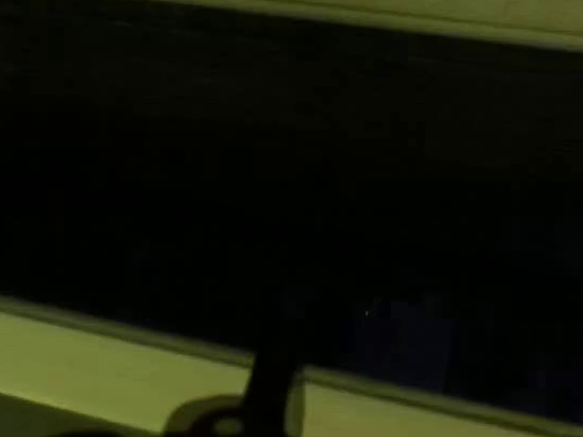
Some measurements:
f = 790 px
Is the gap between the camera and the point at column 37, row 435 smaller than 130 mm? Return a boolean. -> False
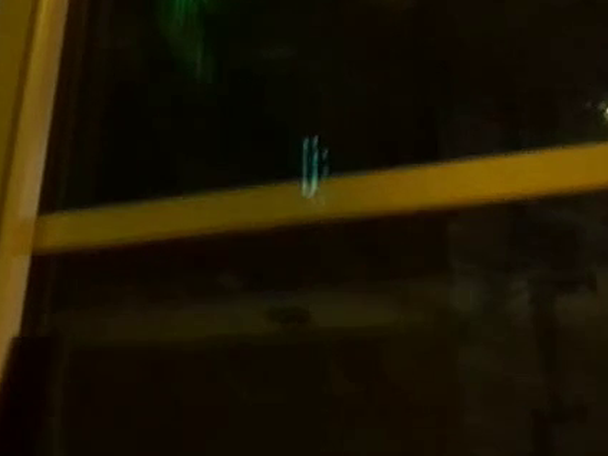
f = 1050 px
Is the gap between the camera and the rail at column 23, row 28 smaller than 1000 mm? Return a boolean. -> True
